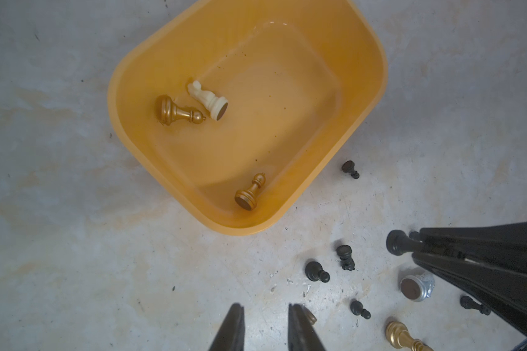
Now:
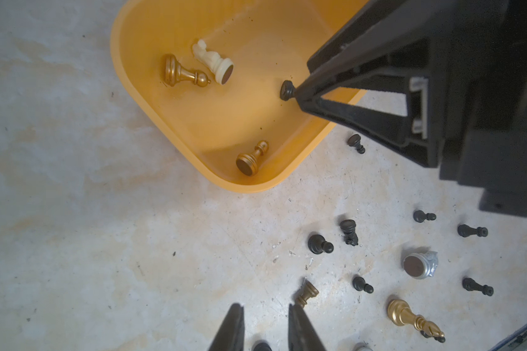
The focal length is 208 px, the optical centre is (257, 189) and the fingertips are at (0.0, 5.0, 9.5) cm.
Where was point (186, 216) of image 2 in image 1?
[184, 250]
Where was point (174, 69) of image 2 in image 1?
[169, 110]
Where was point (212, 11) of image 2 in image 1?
[206, 52]
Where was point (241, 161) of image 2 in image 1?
[239, 198]
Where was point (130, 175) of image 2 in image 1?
[129, 213]
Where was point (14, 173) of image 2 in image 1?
[16, 218]
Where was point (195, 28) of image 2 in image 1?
[189, 68]
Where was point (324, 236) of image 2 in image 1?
[320, 263]
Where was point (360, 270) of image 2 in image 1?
[357, 294]
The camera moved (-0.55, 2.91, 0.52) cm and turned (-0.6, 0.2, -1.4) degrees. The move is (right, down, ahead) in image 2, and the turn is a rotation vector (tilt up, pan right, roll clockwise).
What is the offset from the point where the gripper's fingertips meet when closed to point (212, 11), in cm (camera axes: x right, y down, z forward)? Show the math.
Match in image 1: (206, 52)
Lens distortion: small, but non-square pixels can throw off triangulation
Estimated depth ≈ 20.3 cm
Right of the camera ≈ -4.4 cm
Down from the camera ≈ -16.4 cm
Offset = (right, down, depth) − fingertips = (-4.4, -16.4, 20.3) − (0.0, 5.0, 9.5) = (-4.4, -21.4, 10.8) cm
Would the fingertips close on that exact spot? no
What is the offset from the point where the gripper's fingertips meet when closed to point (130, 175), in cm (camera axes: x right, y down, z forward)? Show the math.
Match in image 1: (129, 213)
Lens distortion: small, but non-square pixels can throw off triangulation
Estimated depth ≈ 19.6 cm
Right of the camera = (x − centre x) × depth / focal length = (130 − 257) × 19.6 / 208 = -12.0 cm
Down from the camera = (y − centre y) × depth / focal length = (175 − 189) × 19.6 / 208 = -1.3 cm
Offset = (right, down, depth) − fingertips = (-12.0, -1.3, 19.6) − (0.0, 5.0, 9.5) = (-12.0, -6.3, 10.1) cm
Would the fingertips close on that exact spot? no
